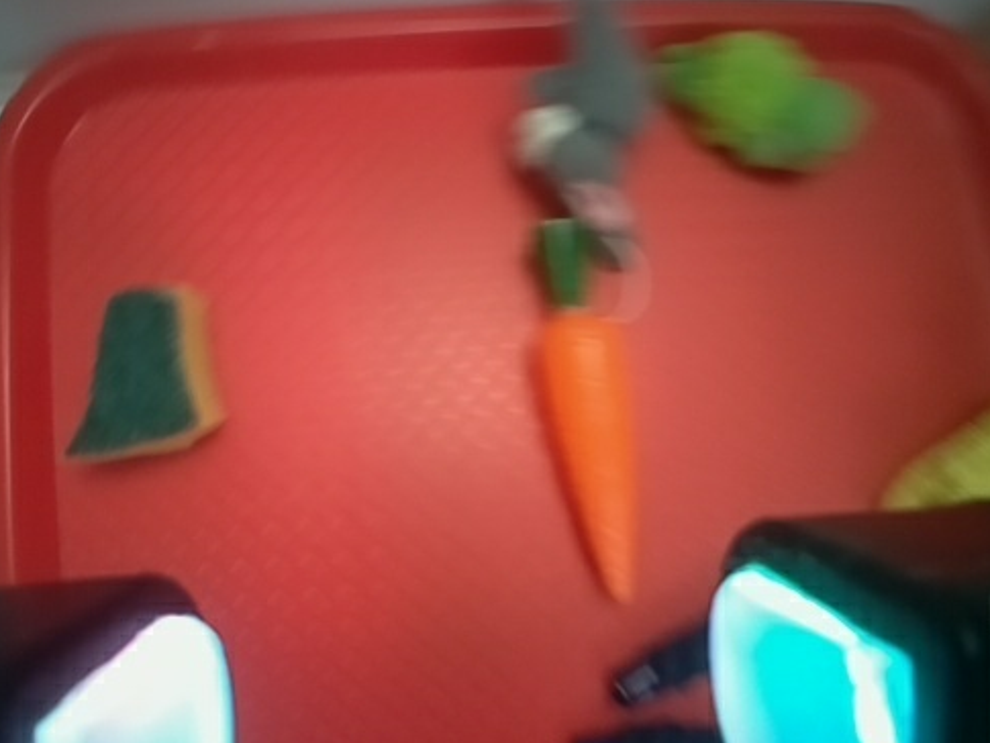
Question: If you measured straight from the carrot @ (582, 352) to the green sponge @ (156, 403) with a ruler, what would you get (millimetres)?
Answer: In the real scene, the carrot @ (582, 352) and the green sponge @ (156, 403) are separated by 136 mm, point to point.

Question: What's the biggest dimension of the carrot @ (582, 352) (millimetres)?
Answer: At its longest, the carrot @ (582, 352) measures roughly 97 mm.

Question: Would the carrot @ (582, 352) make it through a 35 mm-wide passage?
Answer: yes

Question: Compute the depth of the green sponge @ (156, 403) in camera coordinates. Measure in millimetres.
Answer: The green sponge @ (156, 403) is at a depth of 204 mm.

